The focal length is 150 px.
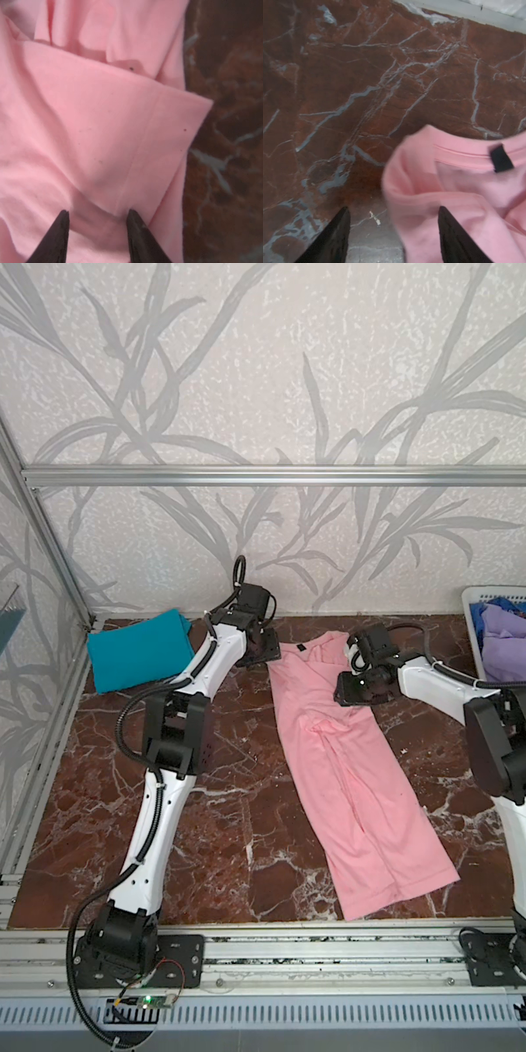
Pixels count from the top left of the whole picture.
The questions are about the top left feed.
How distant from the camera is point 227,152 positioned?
9.8cm

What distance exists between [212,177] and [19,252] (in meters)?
0.144

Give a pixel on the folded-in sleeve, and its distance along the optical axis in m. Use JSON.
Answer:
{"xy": [51, 125], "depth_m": 0.092}

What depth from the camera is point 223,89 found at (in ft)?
0.322

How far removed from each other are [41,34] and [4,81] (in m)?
0.043

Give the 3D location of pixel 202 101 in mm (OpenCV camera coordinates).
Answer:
(39, -16, 97)

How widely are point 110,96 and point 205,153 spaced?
0.211 feet

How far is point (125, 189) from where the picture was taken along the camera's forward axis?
0.319ft

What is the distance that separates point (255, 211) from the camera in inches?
3.82

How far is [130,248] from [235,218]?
6.0 cm

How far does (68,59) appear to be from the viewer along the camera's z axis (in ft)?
0.301

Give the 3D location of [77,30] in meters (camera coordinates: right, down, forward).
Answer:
(-0.036, -0.063, 0.093)

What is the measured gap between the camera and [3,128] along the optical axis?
0.096 metres

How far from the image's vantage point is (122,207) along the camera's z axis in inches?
3.82

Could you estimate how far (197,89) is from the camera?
9.9 centimetres
